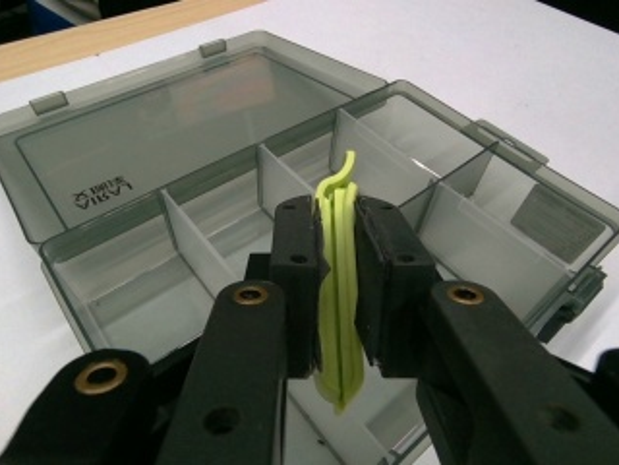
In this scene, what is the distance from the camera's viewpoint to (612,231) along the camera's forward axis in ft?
0.561

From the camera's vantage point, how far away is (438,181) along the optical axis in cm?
18.0

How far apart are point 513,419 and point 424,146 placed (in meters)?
0.199

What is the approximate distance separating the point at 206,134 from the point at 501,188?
0.168 metres

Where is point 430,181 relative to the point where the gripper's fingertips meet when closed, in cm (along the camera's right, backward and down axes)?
(4.3, -7.0, -2.4)

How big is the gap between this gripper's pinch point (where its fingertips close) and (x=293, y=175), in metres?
0.073

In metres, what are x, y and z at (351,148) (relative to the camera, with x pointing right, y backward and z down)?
(0.021, -0.216, -0.043)

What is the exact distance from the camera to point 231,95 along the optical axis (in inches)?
10.91

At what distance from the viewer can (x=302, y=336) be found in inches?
3.12

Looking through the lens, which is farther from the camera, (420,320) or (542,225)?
(542,225)

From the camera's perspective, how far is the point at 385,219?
9.2 cm

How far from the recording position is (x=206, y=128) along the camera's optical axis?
25.4 centimetres

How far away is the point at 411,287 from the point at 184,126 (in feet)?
0.701

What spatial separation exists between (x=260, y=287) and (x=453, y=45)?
0.343 metres

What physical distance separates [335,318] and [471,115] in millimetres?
243

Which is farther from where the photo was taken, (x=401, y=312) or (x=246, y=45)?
(x=246, y=45)

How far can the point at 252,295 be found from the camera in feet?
0.236

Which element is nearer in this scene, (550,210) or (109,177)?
(550,210)

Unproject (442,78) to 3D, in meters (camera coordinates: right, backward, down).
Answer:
(0.099, -0.313, -0.115)

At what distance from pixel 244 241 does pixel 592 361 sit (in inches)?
6.37

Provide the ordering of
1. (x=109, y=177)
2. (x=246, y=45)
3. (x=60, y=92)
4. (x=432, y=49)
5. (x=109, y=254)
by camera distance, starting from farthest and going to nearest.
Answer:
1. (x=432, y=49)
2. (x=246, y=45)
3. (x=60, y=92)
4. (x=109, y=177)
5. (x=109, y=254)

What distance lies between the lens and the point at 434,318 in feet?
0.231

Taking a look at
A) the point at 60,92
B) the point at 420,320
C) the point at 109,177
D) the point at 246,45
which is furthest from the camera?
the point at 246,45

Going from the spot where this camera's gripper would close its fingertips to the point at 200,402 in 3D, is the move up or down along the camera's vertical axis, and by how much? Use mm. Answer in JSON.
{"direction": "down", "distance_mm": 18}

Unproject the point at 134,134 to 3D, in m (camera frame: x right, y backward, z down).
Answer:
(-0.103, -0.245, -0.057)

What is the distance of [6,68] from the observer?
0.310 m

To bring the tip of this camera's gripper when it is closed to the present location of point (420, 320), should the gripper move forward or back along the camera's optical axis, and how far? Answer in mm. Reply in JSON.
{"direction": "back", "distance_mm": 35}
